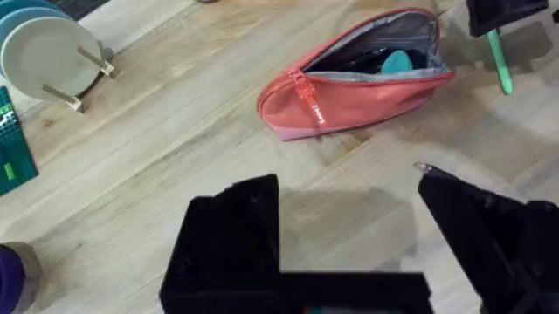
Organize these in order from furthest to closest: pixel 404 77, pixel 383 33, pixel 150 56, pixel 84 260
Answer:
pixel 150 56
pixel 84 260
pixel 383 33
pixel 404 77

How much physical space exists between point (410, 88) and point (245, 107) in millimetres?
213

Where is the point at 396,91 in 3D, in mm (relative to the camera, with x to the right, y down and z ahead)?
(128, -74, 342)

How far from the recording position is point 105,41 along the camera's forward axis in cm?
49.0

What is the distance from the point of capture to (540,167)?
389 millimetres

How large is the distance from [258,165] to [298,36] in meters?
0.19

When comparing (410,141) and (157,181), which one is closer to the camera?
(410,141)

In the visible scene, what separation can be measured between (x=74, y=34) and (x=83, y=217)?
0.24 m

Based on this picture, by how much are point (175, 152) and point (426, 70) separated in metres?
0.33

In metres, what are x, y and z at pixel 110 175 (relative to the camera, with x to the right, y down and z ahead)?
(-0.236, 0.022, 0.451)

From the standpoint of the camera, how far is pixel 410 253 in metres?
0.39

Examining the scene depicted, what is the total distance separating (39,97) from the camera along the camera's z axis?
0.42 m

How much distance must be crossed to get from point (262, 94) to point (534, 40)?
36.3 centimetres

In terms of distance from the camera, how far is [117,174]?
450 millimetres

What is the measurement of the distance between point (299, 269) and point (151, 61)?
0.36 metres

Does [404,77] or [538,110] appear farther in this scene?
[538,110]

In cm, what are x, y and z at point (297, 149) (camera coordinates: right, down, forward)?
(2.7, -1.4, 42.6)

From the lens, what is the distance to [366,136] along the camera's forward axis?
1.374ft

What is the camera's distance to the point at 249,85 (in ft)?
1.48

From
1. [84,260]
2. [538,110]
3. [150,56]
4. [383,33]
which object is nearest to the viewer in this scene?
[383,33]

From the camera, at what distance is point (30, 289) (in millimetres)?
420

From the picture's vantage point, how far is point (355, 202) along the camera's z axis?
406 mm

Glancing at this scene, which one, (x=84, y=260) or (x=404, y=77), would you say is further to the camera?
(x=84, y=260)
